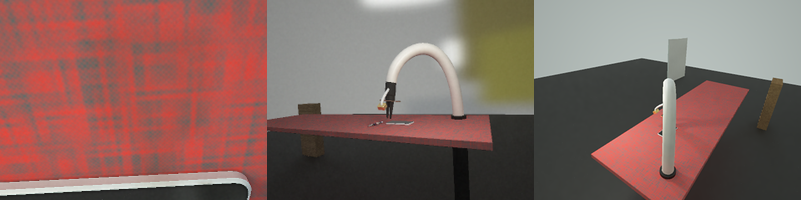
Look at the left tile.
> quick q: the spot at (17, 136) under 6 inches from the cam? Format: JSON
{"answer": true}
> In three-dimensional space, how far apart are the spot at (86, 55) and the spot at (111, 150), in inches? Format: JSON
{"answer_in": 1.7}
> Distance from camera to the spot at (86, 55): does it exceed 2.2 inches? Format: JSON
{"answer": true}
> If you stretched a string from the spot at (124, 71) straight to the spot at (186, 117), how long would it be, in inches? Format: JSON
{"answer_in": 1.3}
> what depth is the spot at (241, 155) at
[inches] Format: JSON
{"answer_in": 5.0}
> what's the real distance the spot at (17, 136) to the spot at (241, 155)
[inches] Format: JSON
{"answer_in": 4.0}
